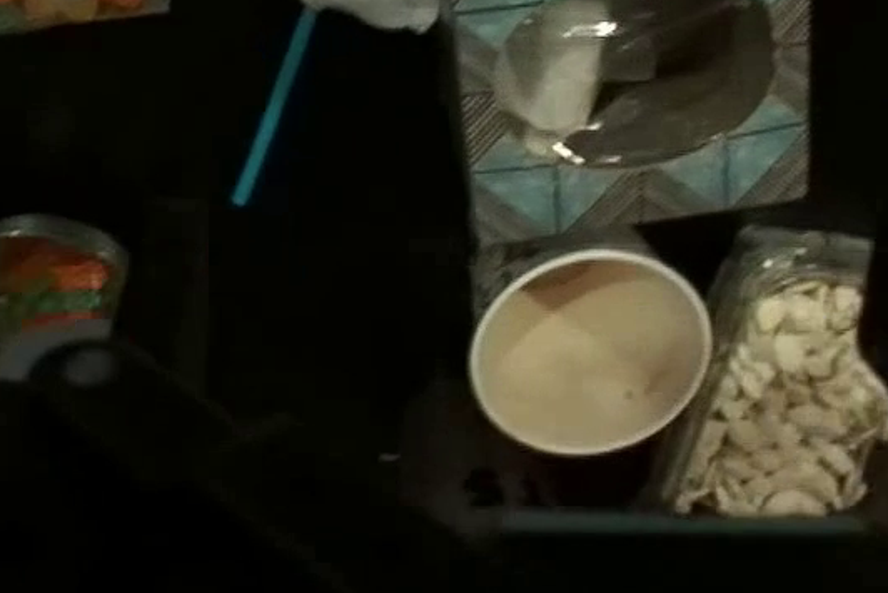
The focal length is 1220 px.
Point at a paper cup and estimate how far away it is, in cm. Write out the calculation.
Pixel: (590, 354)
Edges: (469, 351), (710, 351)
Size in pixels = 710 − 469 = 241 px
True size ≈ 8.9 cm
Depth = focal length × true size / size in pixels = 1220 × 8.9 / 241 = 45.1 cm
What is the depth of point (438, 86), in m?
0.527
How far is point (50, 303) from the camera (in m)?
0.557
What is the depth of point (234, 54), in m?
0.520
